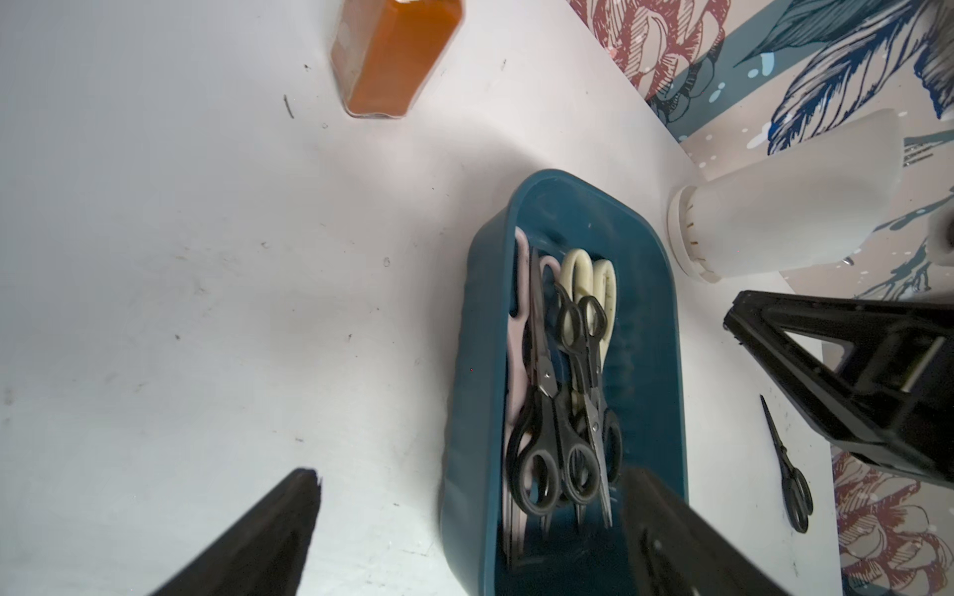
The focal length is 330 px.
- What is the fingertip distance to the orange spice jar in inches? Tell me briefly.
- About 7.0 inches from the orange spice jar.
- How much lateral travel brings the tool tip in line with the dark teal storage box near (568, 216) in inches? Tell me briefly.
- Estimate: 2.8 inches right.
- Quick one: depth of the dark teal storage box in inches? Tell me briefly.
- 9.7 inches.
